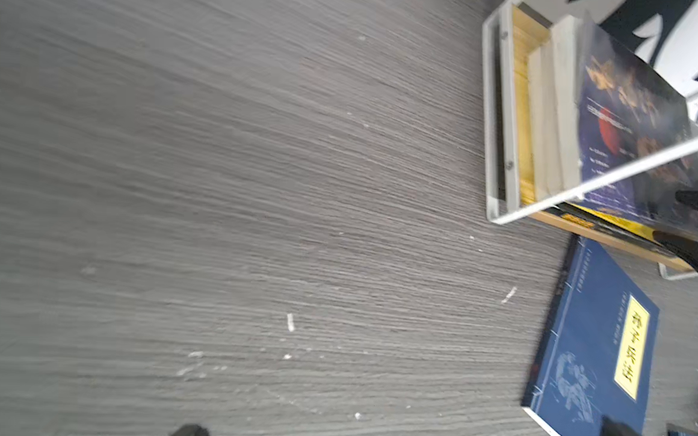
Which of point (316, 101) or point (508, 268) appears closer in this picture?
point (316, 101)

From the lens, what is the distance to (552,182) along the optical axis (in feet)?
0.986

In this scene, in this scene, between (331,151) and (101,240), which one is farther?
(331,151)

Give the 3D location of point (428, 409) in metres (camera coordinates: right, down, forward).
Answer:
(0.055, 0.121, 0.267)

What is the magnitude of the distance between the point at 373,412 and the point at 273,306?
0.089m

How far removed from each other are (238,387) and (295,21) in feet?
0.775

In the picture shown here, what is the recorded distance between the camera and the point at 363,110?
31.1 cm

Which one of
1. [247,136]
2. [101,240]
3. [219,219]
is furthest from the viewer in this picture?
[247,136]

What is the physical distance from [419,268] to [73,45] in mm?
241

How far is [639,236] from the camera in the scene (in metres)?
0.349

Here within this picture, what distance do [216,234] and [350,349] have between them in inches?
4.06

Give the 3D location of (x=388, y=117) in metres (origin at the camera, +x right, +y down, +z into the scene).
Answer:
(0.033, -0.075, 0.320)

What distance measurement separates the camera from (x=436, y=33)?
1.231 feet

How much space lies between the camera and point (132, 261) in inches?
8.67

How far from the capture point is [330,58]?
31.1 cm

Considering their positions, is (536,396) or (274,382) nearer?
(274,382)

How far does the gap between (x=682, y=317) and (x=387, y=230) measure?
414mm

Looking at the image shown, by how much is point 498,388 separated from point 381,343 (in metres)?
0.108

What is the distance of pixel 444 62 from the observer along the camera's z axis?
0.368 meters

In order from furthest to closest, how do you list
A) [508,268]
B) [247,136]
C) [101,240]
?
1. [508,268]
2. [247,136]
3. [101,240]

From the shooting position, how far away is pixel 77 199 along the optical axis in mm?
218

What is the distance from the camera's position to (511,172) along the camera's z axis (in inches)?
12.68

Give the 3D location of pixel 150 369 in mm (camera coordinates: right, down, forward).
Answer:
(-96, 69, 210)
